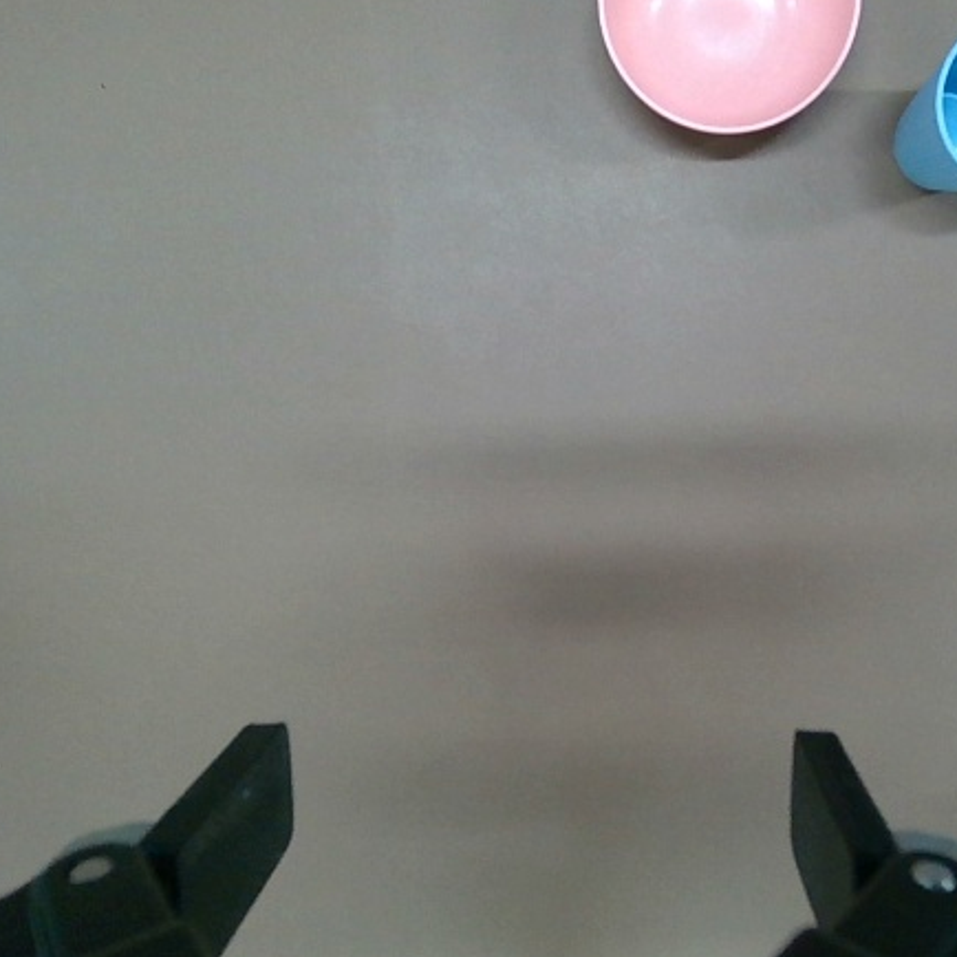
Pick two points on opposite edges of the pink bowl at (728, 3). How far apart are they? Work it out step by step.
Actual span ≈ 13.2 cm
Edge pixels: (600, 19), (856, 19)
Span in pixels = 856 − 600 = 256 px
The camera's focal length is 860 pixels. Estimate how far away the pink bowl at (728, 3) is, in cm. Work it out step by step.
Depth = focal length × actual span ÷ span in pixels = 860 × 13.2 ÷ 256 = 44.3 cm
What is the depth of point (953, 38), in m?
0.488
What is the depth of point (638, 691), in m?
0.552
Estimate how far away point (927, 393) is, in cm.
52.0
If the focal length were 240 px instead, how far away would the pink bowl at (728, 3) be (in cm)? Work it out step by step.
Depth = focal length × actual span ÷ span in pixels = 240 × 13.2 ÷ 256 = 12.4 cm
